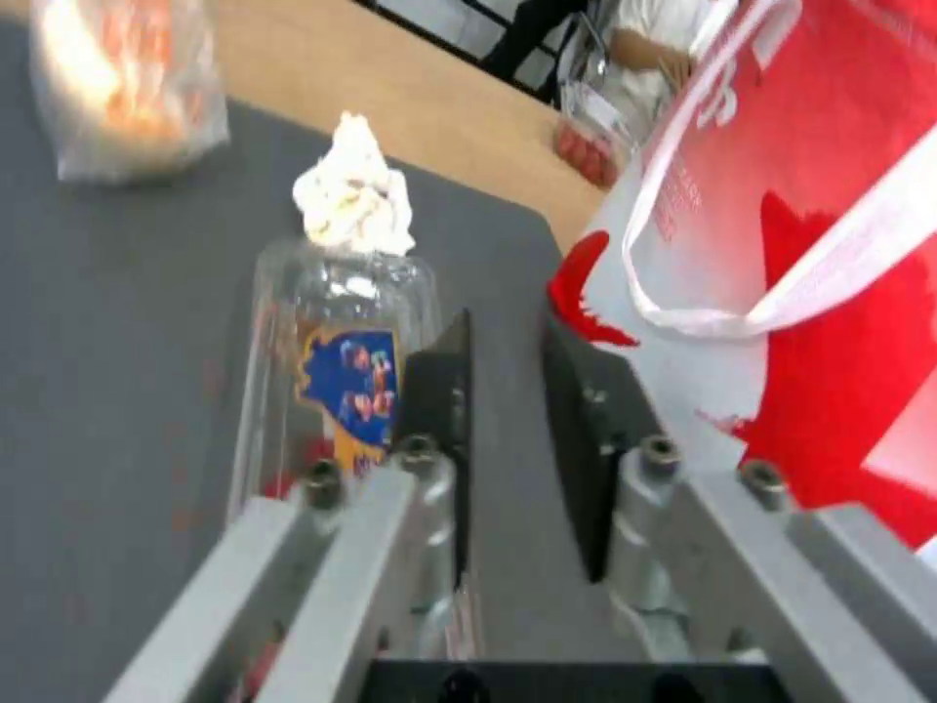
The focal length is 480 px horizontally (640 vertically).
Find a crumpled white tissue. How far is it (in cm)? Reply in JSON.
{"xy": [354, 194], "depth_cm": 34.6}
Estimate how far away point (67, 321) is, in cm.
23.3
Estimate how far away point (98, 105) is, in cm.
25.1
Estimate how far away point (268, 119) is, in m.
0.391
